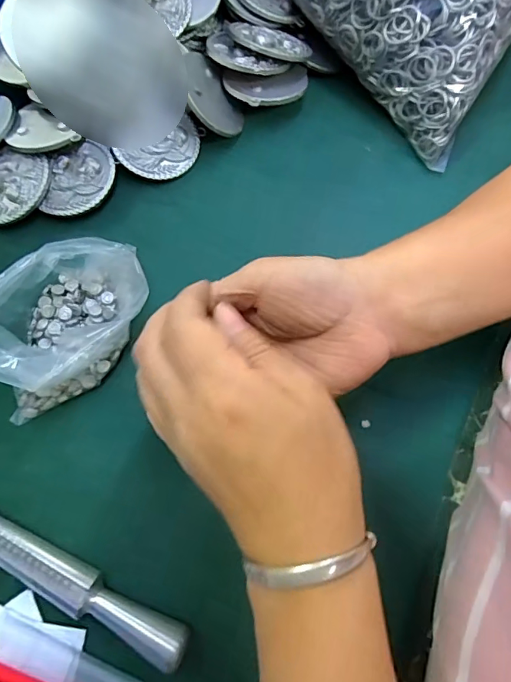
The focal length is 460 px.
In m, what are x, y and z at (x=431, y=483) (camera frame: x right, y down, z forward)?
(0.112, 0.088, 0.314)

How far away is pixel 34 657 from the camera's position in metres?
0.280

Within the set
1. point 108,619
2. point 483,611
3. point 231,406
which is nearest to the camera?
point 231,406

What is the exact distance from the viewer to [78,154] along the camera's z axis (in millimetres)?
368

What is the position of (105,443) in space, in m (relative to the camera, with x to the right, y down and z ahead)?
(-0.100, 0.066, 0.321)

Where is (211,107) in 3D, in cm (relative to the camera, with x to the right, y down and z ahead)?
(-3.7, -19.5, 36.2)

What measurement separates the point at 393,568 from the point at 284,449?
0.550ft

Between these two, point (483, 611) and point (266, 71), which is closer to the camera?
point (483, 611)

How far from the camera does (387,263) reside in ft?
0.782

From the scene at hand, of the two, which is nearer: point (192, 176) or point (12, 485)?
point (12, 485)

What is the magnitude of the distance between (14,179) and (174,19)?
0.607 feet

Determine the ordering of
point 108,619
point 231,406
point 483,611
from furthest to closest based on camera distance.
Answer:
point 108,619, point 483,611, point 231,406

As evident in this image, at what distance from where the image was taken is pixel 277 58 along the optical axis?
1.150 feet

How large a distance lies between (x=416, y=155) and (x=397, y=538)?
0.291 metres

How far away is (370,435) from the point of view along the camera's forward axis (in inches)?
12.64

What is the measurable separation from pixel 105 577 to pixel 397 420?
0.667 feet

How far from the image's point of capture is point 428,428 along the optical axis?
32.1 centimetres

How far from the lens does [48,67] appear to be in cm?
35.4

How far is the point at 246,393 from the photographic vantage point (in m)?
0.183

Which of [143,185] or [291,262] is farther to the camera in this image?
[143,185]

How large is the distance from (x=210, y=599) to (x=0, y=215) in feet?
1.024

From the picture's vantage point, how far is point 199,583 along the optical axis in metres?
0.297

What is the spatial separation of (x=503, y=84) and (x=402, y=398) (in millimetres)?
313
